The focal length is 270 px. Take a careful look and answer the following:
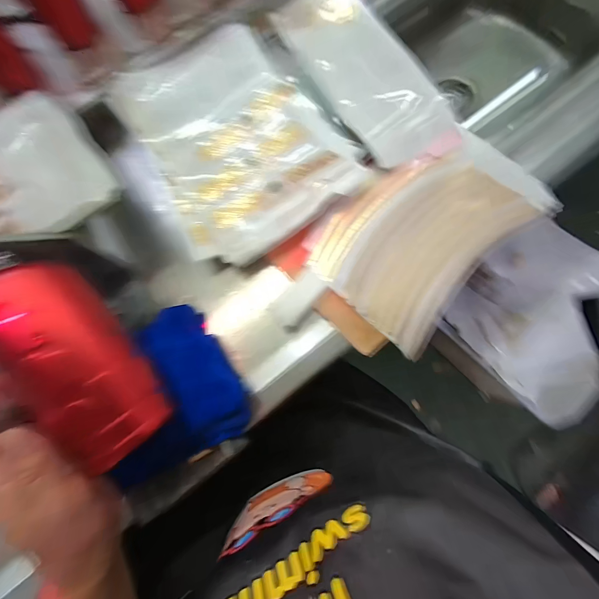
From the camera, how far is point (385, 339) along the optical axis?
28.8 centimetres

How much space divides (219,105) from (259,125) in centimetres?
6.5

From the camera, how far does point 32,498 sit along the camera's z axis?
0.171m

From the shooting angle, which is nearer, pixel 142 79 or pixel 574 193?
pixel 142 79

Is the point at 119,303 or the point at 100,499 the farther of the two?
the point at 119,303

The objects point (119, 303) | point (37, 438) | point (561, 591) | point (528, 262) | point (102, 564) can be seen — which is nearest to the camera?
point (561, 591)

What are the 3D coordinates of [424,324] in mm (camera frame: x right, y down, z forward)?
(134, 27, 292)

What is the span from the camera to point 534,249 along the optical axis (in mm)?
706

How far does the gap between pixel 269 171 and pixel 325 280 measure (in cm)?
16.1

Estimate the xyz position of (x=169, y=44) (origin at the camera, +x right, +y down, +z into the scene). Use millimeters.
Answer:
(-190, -372, 398)

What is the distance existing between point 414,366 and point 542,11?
2.915 ft

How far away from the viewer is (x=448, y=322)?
0.681 metres

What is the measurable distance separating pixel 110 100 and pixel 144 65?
7.6 centimetres

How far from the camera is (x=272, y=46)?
40.2 centimetres

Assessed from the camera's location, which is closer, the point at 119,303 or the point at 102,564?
the point at 102,564

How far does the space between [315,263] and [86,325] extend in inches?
8.75

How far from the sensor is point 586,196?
30.89 inches

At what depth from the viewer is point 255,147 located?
1.201 feet

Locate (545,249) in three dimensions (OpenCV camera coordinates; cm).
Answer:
(63.2, -12.8, 70.0)

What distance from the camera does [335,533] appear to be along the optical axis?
0.585 ft

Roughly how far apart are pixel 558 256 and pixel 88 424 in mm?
987

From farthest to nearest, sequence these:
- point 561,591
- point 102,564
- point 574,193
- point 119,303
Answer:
point 574,193
point 119,303
point 102,564
point 561,591

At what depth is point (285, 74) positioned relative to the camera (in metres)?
0.397
